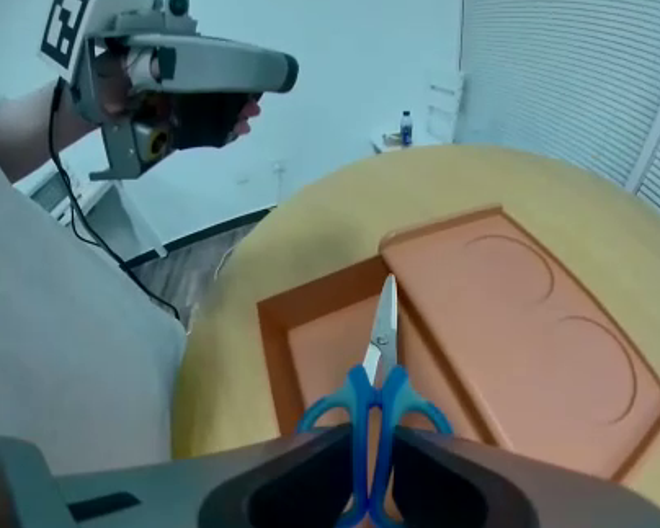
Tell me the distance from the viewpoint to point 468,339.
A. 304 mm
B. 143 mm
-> B
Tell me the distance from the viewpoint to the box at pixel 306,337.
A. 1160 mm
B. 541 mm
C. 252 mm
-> C
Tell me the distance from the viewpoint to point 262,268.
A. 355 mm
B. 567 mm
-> A
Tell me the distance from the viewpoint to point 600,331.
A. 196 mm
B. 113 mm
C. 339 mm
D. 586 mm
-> B
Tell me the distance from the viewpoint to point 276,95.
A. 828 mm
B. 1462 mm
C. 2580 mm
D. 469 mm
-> B
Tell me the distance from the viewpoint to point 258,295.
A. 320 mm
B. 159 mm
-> A
